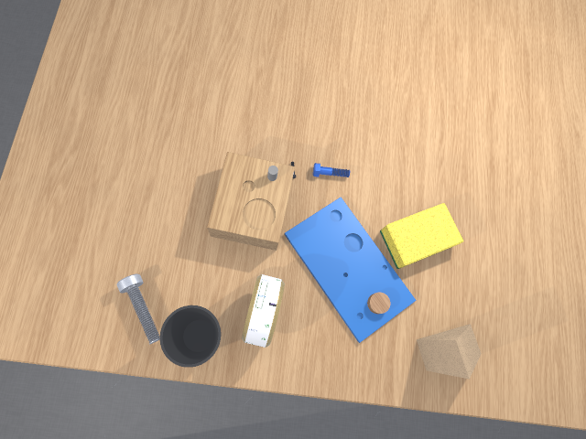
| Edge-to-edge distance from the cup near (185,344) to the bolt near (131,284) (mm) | 20 |
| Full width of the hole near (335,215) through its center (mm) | 18 |
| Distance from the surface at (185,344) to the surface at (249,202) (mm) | 200 |
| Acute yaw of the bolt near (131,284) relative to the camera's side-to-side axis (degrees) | 62 |
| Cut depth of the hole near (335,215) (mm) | 5 |
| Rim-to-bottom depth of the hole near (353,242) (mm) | 7 |
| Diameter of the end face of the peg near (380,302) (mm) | 28 |
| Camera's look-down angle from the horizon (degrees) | 74 |
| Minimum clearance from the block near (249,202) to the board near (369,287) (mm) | 6 |
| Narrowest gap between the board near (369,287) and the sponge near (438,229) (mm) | 7 |
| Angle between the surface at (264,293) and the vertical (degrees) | 66 |
